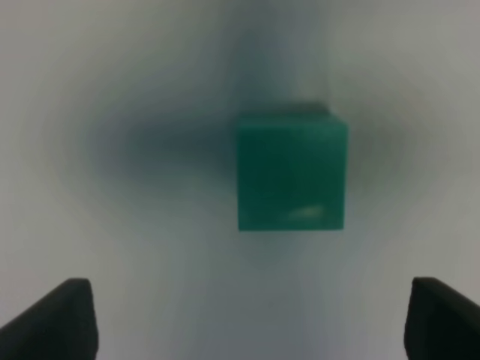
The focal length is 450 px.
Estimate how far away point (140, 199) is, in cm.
21.8
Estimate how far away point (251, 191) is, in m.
0.176
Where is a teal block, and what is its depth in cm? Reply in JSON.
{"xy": [290, 154], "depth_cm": 17.0}
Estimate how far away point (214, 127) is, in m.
0.208
